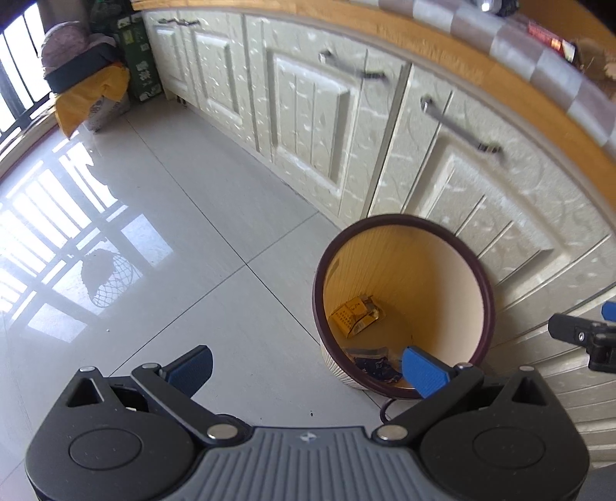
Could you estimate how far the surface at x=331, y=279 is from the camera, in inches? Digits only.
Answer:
17.0
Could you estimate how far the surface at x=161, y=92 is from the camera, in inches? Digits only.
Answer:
37.9
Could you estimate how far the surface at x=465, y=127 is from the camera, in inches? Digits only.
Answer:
10.0
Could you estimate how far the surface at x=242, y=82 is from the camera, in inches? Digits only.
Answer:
20.5
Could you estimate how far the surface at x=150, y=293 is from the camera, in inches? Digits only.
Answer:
23.8
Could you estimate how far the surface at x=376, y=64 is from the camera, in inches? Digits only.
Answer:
10.9
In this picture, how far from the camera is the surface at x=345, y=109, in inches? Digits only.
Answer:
14.8
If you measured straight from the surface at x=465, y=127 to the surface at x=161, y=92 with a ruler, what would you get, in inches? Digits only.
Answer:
50.7
